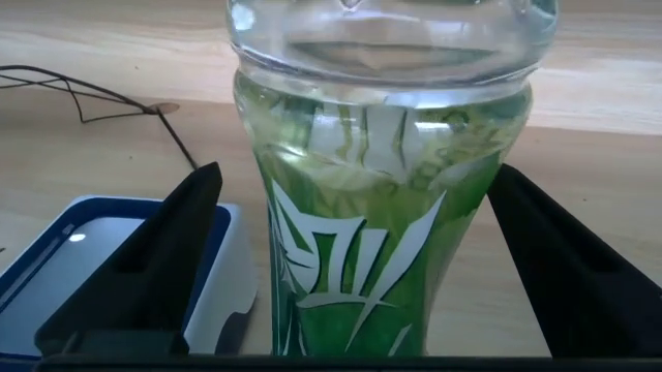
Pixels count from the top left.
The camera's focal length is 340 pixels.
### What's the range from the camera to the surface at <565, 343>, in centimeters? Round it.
About 8cm.

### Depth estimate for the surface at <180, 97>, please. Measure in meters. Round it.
About 0.49m.

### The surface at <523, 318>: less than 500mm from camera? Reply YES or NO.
YES.

